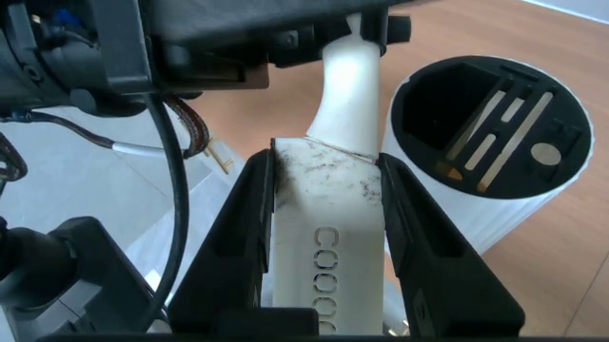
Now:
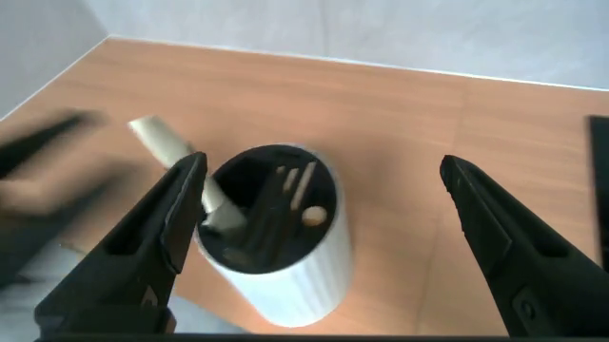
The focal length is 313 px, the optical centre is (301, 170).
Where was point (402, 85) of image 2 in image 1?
[602, 43]
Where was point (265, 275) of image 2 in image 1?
[477, 201]
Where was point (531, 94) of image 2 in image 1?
out of view
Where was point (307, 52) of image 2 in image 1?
out of view
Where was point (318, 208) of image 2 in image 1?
[552, 147]
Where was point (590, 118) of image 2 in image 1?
out of view
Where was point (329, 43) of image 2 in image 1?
out of view
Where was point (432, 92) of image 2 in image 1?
out of view
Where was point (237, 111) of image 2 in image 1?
hidden
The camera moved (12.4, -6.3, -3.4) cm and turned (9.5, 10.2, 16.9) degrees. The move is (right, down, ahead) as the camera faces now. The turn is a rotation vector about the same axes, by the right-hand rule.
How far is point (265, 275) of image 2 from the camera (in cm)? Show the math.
Match in image 1: (477, 201)
Lens distortion: small
Without the rotation = (477, 201) rotated by (-9.5, -10.2, -16.9) degrees = (421, 207)
Disparity in x = 421 - 265 = 156 px
Pixels from centre = 421 - 301 = 120 px
Depth = (focal length × move right - pixels from centre × move ahead) / disparity = (313 × 12.4 - 120 × (-3.4)) / 156 = (3881.2 - (-408)) / 156 = 4289.2 / 156 = 27.5 cm
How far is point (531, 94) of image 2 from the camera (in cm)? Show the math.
Match in image 1: out of view, so can't triangulate
Depth ≈ 61.6 cm
